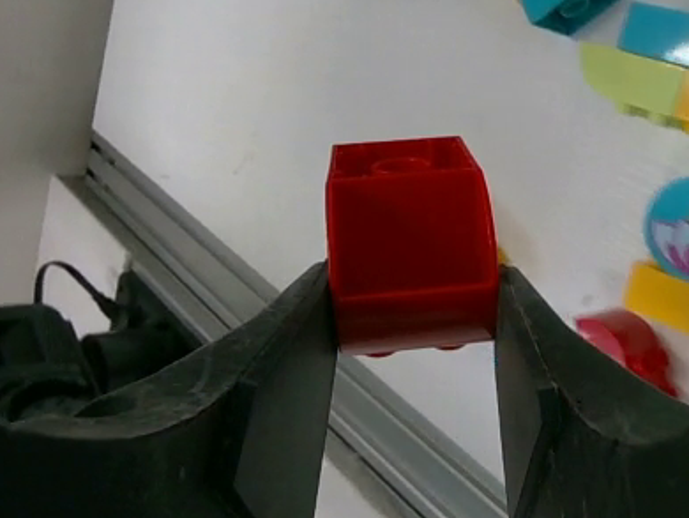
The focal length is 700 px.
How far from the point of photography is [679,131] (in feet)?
0.88

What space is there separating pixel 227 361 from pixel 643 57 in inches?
8.56

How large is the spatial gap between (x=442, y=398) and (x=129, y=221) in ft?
1.33

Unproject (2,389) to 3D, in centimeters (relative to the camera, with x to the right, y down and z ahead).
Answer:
(-20.9, 7.9, 47.0)

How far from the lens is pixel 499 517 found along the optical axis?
0.37 m

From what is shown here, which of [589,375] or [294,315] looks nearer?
[589,375]

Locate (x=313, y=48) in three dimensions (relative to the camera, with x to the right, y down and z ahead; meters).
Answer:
(-0.020, -0.137, 0.447)

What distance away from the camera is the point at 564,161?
1.022ft

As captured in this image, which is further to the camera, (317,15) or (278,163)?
(278,163)

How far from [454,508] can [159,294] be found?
32.0cm

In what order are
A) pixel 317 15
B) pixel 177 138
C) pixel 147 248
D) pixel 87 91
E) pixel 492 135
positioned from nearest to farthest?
pixel 492 135, pixel 317 15, pixel 177 138, pixel 147 248, pixel 87 91

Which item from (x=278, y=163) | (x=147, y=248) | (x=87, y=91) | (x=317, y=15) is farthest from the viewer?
(x=87, y=91)

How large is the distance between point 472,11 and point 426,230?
9.86 inches

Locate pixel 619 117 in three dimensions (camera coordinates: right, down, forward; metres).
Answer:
(0.120, -0.062, 0.288)

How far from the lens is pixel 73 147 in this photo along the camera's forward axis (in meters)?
0.77

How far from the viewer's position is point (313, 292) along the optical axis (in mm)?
127

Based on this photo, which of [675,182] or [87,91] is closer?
[675,182]

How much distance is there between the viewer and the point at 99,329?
2.261 feet

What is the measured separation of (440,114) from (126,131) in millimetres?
389

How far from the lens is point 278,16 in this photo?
47.4cm

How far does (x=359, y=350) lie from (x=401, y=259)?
0.02 metres

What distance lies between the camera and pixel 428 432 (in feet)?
1.29

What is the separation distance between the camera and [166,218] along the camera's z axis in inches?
24.43
